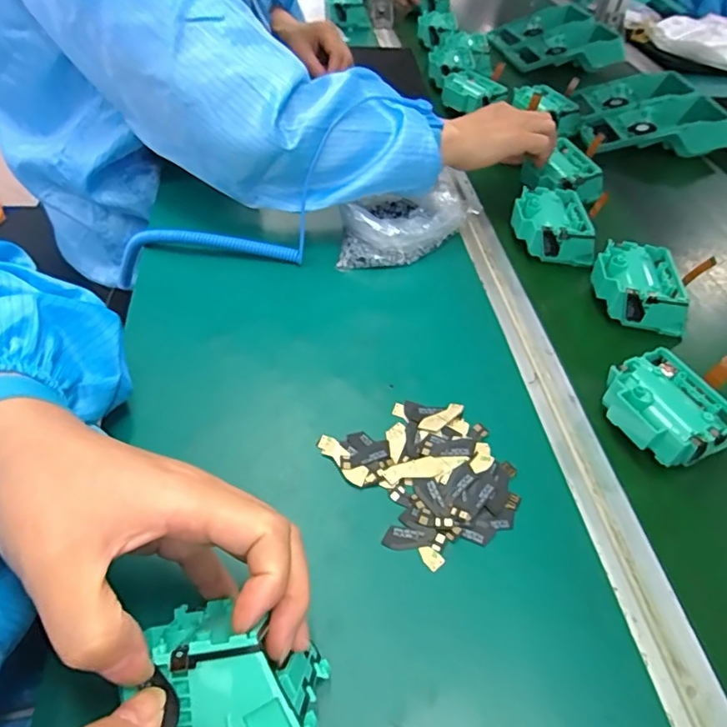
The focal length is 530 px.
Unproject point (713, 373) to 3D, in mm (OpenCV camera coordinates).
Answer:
(251, 7, 382)

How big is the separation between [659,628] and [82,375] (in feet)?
1.157

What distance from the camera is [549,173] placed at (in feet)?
1.911

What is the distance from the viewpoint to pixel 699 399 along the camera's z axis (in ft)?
1.204

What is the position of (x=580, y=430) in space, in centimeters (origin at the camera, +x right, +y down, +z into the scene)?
(15.5, 4.8, 38.0)

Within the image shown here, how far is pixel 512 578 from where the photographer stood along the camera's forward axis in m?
0.305

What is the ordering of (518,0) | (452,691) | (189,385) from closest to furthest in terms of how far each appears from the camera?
(452,691)
(189,385)
(518,0)

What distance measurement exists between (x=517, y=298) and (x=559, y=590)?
0.837 ft

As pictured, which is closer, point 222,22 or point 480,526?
point 480,526

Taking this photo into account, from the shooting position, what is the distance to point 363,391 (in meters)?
0.388

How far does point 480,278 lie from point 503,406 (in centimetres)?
14.9

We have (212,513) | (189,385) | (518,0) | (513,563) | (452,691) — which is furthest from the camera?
(518,0)

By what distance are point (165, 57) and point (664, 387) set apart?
1.454ft

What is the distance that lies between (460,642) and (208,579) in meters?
0.135

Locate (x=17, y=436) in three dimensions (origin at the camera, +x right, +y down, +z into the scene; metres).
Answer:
(-0.145, 0.031, 0.223)

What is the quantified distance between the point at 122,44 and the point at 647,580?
527 millimetres

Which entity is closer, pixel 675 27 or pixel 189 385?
pixel 189 385

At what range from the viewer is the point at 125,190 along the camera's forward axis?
22.07 inches

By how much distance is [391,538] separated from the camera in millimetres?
315

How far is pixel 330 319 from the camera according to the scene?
1.468 ft

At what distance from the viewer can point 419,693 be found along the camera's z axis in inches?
10.34

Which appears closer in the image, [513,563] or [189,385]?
[513,563]

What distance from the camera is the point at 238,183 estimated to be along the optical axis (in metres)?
0.451
